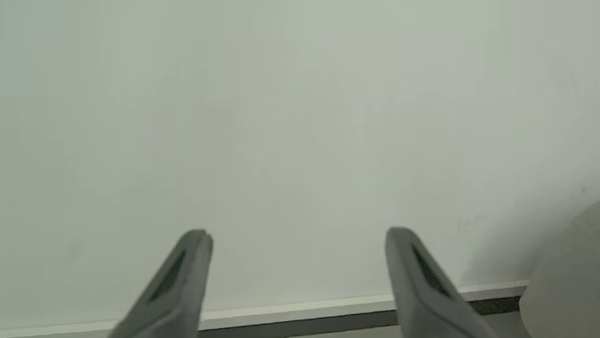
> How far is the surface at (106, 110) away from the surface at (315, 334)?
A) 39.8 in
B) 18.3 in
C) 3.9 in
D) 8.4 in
B
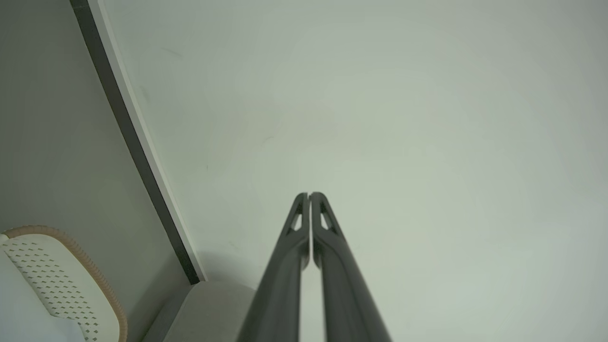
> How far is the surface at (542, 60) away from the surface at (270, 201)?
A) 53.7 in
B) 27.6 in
B
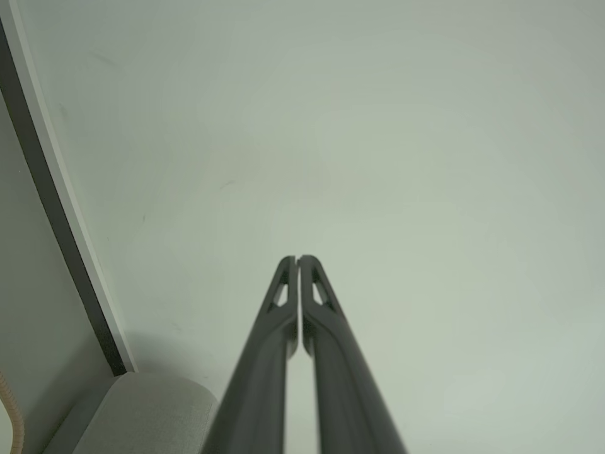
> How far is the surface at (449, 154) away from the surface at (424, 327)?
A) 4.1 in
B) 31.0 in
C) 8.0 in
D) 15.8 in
D
